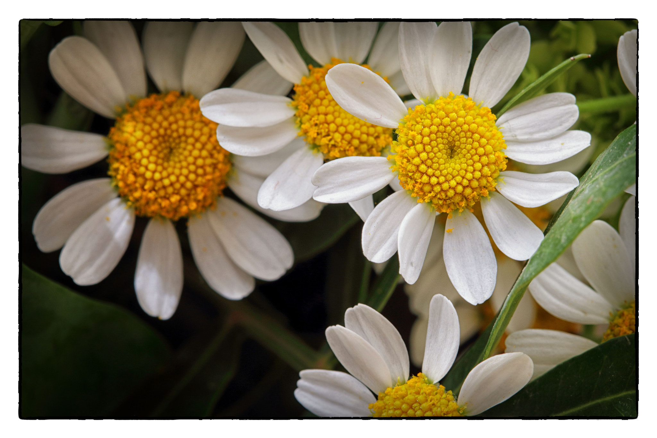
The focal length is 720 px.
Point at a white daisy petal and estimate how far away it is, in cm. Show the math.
Pixel: (159, 269)
Edge pixels: (158, 316), (159, 219)
Size in pixels = sqrt((159 - 158)**2 + (316 - 219)**2) = 97 px
Real size ~ 1.1 cm
Depth = focal length * real size / size in pixels = 720 * 1.1 / 97 = 8.2 cm
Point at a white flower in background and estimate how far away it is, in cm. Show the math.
Pixel: (155, 163)
Edge pixels: (113, 21), (171, 315)
Size in pixels = sqrt((171 - 113)**2 + (315 - 21)**2) = 300 px
Real size ~ 3.2 cm
Depth = focal length * real size / size in pixels = 720 * 3.2 / 300 = 7.7 cm
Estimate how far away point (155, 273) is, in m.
0.079
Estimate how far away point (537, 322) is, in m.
0.081
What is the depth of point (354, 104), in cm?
7.3
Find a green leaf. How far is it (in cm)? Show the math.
Pixel: (574, 217)
Edge pixels: (482, 359), (635, 124)
Size in pixels = sqrt((635 - 482)**2 + (359 - 124)**2) = 280 px
Real size ~ 2.7 cm
Depth = focal length * real size / size in pixels = 720 * 2.7 / 280 = 6.9 cm
